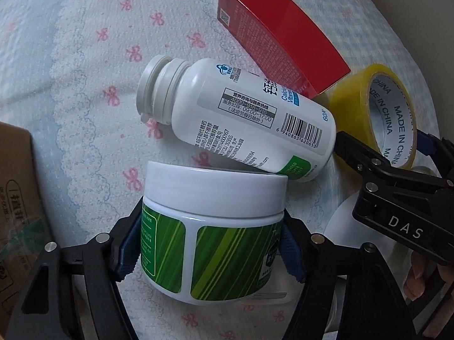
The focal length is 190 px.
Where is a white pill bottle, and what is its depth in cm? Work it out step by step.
Location: (243, 120)
Edges: (221, 155), (251, 73)
Span in the image = √((251 - 221)² + (155 - 73)²) = 87 px
Physical span ≈ 4.1 cm
Depth = focal length × physical span / span in the image = 190 × 4.1 / 87 = 9.0 cm
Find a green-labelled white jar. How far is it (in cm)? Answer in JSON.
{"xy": [211, 234], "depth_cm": 5.8}
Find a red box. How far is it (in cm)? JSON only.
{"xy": [277, 32], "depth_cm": 9.6}
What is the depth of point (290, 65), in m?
0.101
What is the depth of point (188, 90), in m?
0.082
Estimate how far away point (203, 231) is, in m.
0.058
